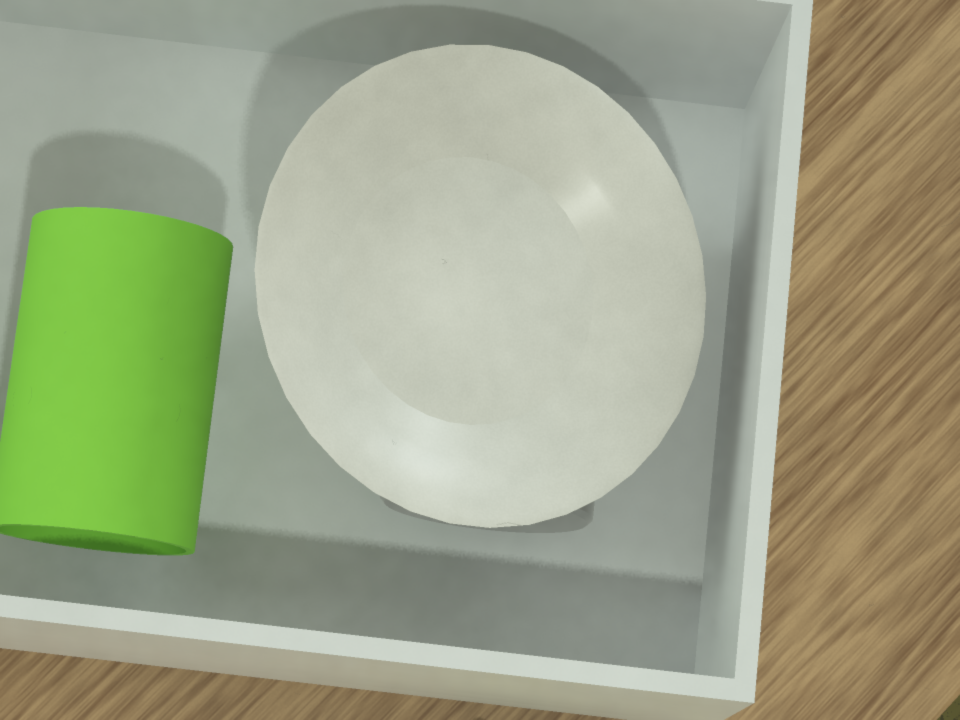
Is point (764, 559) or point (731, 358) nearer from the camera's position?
point (764, 559)

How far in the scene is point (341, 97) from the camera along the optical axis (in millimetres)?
828

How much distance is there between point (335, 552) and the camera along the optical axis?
938 millimetres

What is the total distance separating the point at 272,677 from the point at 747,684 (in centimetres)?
20.1

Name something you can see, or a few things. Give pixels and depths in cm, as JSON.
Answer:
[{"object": "mug", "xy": [113, 381], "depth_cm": 83.8}]

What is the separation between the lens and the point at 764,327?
0.845 meters

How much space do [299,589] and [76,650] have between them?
0.090 meters

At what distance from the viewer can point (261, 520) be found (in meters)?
0.940

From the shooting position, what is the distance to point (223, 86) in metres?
0.979

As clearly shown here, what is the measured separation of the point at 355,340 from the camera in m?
0.839

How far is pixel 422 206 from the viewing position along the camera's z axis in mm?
854

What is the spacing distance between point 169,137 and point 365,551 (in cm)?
18.7

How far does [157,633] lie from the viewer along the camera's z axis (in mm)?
812

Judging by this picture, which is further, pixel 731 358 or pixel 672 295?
pixel 731 358

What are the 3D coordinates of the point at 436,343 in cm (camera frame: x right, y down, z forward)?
(-1.5, -0.6, 85.0)

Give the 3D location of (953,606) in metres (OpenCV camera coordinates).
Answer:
(0.187, 0.097, 0.946)

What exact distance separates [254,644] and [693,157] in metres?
0.295

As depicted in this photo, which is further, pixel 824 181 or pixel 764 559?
pixel 824 181
